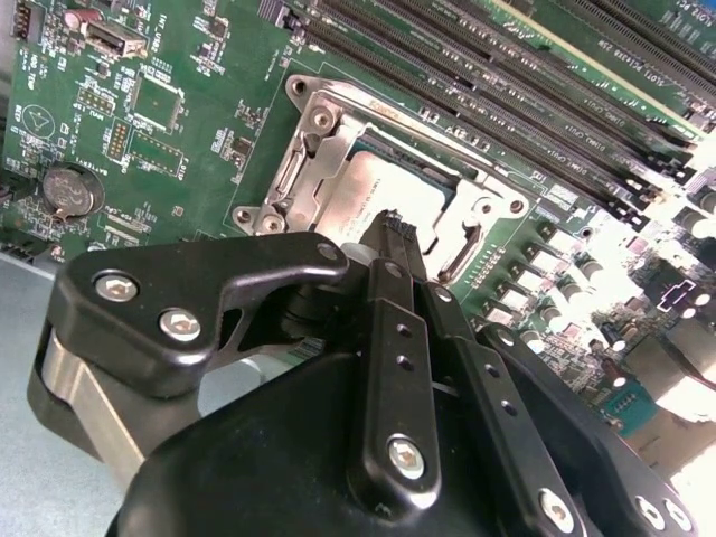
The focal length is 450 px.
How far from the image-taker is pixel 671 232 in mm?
176

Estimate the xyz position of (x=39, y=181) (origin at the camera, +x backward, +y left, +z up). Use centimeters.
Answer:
(-18.1, 13.1, 3.4)

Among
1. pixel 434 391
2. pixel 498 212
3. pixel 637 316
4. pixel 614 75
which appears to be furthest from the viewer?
pixel 637 316

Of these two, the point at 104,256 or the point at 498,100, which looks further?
the point at 498,100

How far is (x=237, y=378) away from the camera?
0.206 metres

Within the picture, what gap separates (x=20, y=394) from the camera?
149 mm

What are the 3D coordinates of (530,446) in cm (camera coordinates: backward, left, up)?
(-7.7, -3.1, -3.2)

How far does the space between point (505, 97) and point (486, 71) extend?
0.012 meters

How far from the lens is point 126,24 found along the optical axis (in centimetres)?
15.0

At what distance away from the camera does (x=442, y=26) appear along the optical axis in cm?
14.2

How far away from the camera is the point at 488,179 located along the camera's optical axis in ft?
0.551

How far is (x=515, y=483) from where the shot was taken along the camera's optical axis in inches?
2.67

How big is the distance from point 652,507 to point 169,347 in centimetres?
9.0

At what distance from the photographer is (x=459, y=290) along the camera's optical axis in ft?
0.636

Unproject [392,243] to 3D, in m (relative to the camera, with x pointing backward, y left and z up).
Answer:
(-0.148, -0.012, 0.007)

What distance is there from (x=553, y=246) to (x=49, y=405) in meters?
0.167

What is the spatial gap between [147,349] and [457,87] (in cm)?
13.1

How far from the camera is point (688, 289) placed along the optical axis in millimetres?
173

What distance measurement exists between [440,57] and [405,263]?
0.230 feet

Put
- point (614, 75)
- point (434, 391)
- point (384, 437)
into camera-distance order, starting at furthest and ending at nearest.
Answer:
1. point (614, 75)
2. point (434, 391)
3. point (384, 437)

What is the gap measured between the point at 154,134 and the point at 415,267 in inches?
4.41

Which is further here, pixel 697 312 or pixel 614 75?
pixel 697 312

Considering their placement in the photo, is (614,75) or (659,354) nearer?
(614,75)
